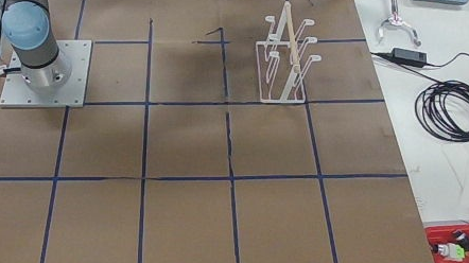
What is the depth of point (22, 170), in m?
1.076
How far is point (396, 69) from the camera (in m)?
1.331
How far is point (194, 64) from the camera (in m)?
1.255
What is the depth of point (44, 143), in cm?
111.7
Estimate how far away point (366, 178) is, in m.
1.055
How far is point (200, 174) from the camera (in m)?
1.064
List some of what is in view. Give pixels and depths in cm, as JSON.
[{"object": "coiled black cable", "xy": [451, 110], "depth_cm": 123.6}, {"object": "black power adapter", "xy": [414, 57], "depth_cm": 133.1}, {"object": "white wire cup rack", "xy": [282, 68], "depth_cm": 123.2}, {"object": "wooden rack dowel", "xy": [294, 58], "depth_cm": 103.1}]
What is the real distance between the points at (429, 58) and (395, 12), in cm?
22.1
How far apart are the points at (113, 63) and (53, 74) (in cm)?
18.9
